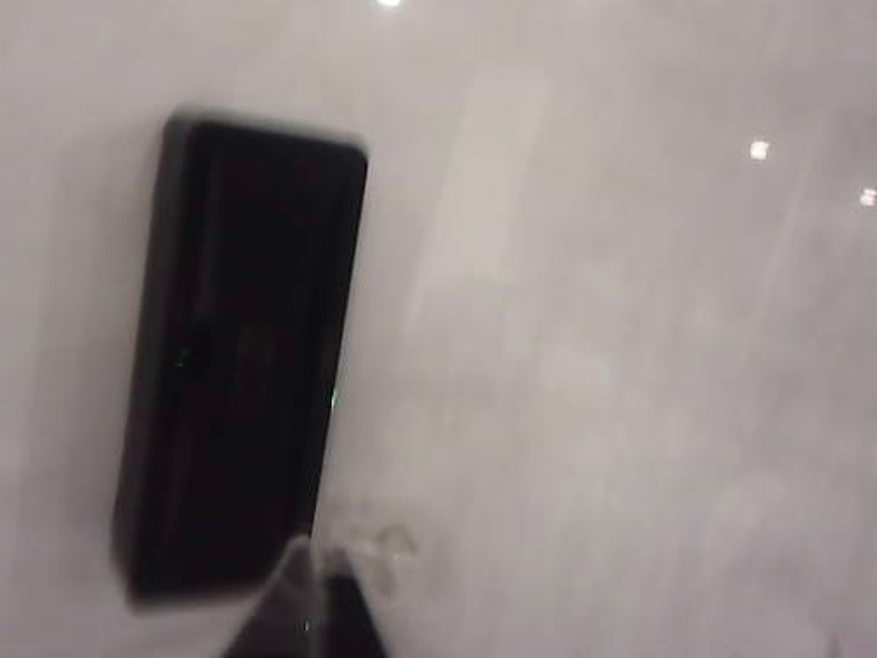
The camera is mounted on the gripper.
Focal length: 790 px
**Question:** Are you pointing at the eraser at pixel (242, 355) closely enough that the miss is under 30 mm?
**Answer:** Nope.

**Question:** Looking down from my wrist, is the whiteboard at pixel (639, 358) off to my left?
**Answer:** Nope.

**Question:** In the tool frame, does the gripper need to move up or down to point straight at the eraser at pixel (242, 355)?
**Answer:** Down.

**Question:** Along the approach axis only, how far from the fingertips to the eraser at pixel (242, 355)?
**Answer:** 11.0 cm.

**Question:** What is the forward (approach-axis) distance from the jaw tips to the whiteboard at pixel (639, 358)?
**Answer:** 17.8 cm.

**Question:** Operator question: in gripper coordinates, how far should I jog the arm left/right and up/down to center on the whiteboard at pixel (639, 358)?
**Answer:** Right 10.1 cm / down 9.9 cm.

